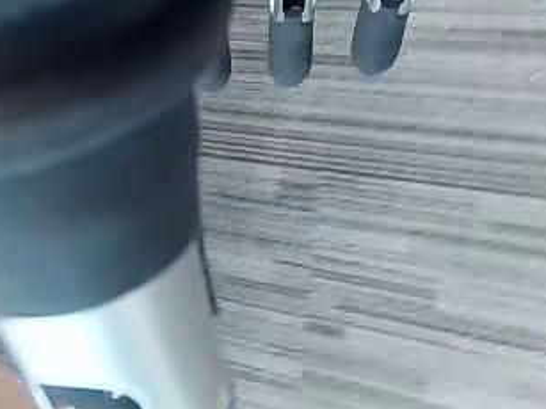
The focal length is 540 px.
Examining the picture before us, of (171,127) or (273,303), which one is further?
(273,303)

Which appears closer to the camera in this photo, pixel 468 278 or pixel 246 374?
pixel 468 278

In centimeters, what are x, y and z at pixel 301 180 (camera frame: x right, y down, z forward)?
(3.0, -2.7, 61.5)

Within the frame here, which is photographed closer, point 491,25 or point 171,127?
point 171,127

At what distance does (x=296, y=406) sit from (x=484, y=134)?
0.379 m

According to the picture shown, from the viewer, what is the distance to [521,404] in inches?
23.12

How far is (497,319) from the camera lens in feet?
1.903

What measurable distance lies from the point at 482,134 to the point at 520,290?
0.536 feet

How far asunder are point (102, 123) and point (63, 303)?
0.017 metres

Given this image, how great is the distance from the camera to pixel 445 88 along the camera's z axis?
55.9 cm

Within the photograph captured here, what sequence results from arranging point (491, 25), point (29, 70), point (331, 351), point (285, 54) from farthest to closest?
point (331, 351), point (491, 25), point (285, 54), point (29, 70)

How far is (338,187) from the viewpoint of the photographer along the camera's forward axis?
604 millimetres

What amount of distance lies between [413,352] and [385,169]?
205 mm

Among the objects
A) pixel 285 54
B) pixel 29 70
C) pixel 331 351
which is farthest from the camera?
pixel 331 351

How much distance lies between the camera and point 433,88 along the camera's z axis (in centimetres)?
56.2

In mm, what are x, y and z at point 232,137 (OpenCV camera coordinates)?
(-50, -79, 631)

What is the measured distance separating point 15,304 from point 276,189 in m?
0.577

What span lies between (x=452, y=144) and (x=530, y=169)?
0.076m

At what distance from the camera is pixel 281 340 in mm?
652

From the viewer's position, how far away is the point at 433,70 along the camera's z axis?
56.0 cm

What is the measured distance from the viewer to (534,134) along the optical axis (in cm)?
54.3

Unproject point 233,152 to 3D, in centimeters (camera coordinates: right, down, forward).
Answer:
(-4.8, -6.2, 63.2)

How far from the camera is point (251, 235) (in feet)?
2.108
